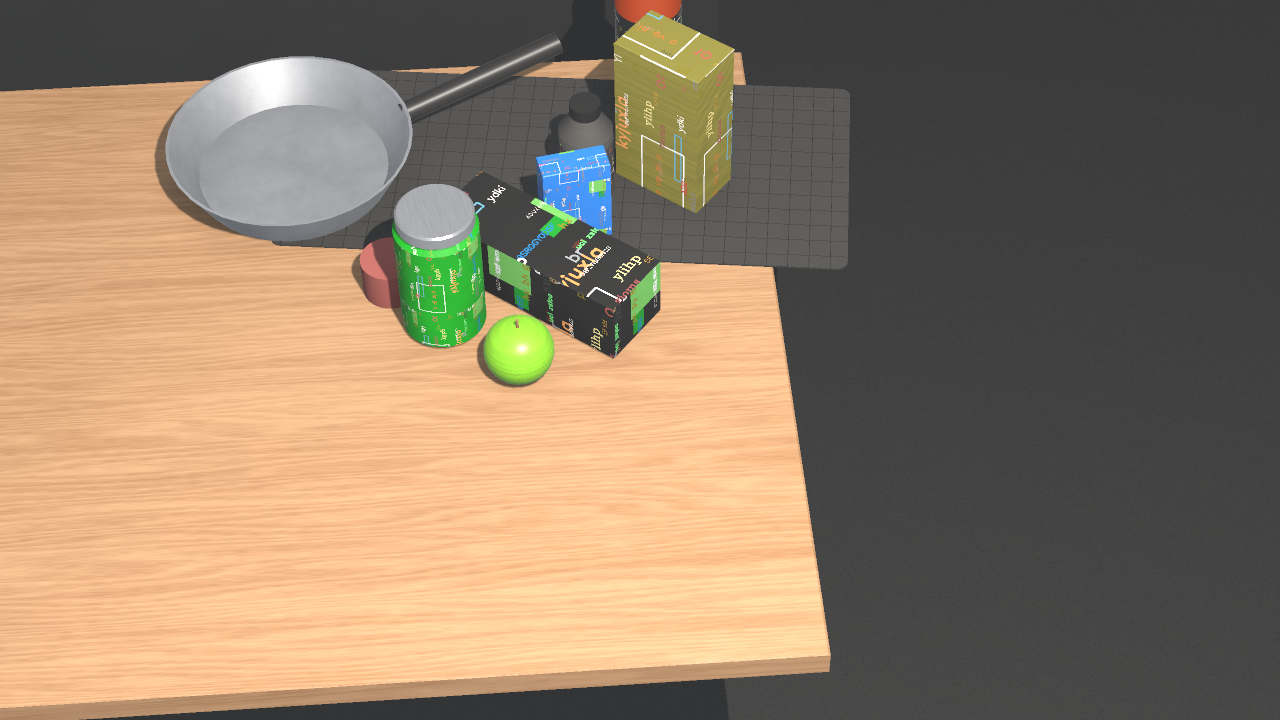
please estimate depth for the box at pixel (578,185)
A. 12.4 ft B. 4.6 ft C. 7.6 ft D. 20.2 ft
C
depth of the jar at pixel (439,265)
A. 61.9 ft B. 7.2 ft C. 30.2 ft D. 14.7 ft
B
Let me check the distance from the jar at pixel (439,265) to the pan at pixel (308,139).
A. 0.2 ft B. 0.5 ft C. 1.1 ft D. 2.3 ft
C
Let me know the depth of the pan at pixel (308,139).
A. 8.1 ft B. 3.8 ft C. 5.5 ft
A
